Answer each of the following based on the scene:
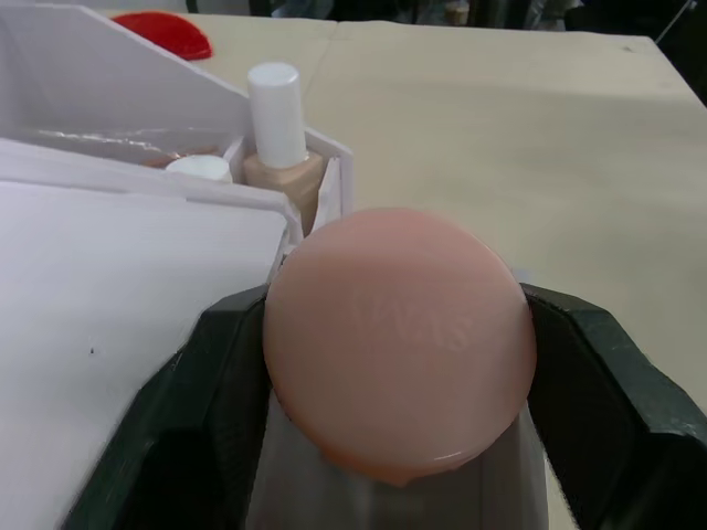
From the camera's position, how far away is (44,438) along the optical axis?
0.285ft

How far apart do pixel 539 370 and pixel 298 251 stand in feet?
0.18

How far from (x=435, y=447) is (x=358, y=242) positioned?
0.139 ft

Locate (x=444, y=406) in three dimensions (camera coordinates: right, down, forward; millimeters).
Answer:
(17, 26, 79)

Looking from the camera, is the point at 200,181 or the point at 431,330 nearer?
the point at 431,330

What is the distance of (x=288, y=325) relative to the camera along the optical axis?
0.276ft

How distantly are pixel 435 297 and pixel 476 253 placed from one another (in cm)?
1.5

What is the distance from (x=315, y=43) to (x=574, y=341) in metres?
0.55

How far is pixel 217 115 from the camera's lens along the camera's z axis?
232 mm

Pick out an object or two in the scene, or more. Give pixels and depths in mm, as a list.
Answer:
- round pink makeup sponge [398,343]: 82 mm

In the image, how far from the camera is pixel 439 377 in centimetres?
8.1

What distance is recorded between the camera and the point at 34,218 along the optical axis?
0.13m

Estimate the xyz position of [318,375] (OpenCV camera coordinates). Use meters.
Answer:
(-0.006, 0.021, 0.081)

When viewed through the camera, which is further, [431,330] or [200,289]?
[200,289]

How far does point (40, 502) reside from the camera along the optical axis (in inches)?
3.10

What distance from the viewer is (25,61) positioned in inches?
9.00

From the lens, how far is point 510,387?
83mm

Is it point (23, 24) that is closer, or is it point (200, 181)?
point (200, 181)
